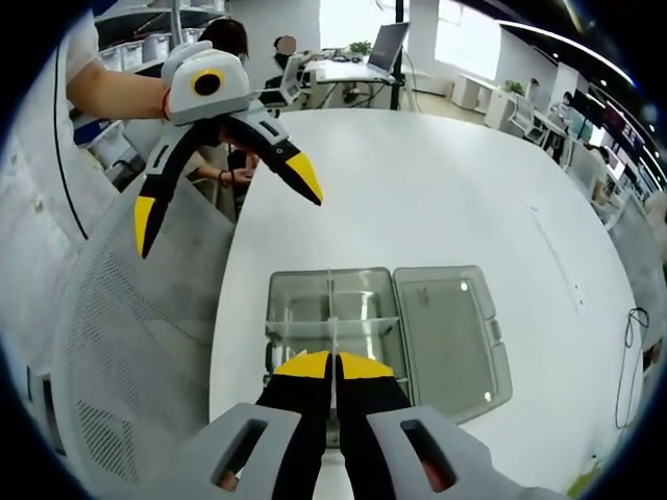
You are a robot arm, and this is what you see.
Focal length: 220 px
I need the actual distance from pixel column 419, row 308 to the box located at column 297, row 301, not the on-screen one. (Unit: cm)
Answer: Around 12.8cm.
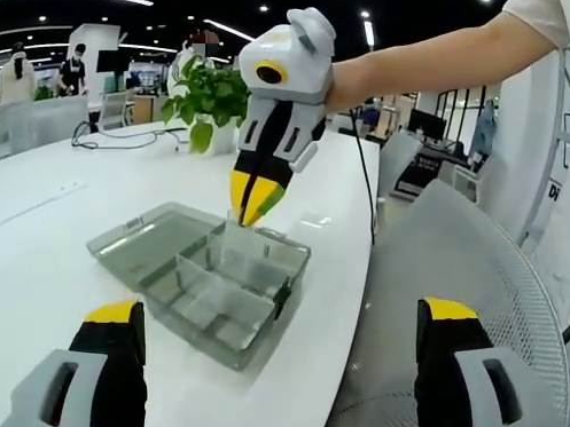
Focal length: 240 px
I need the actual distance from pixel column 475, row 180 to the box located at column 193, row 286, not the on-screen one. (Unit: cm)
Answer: Around 265.7cm.
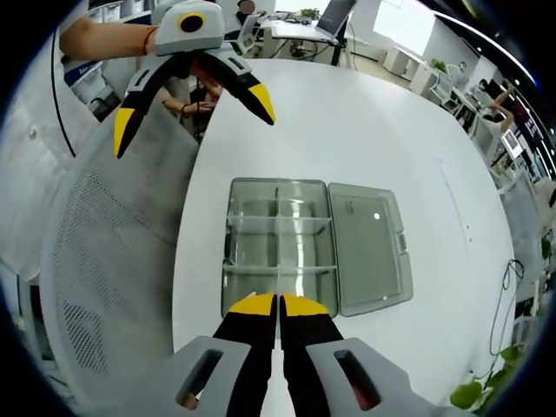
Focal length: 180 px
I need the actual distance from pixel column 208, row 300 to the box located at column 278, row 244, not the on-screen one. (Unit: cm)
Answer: Around 11.2cm.
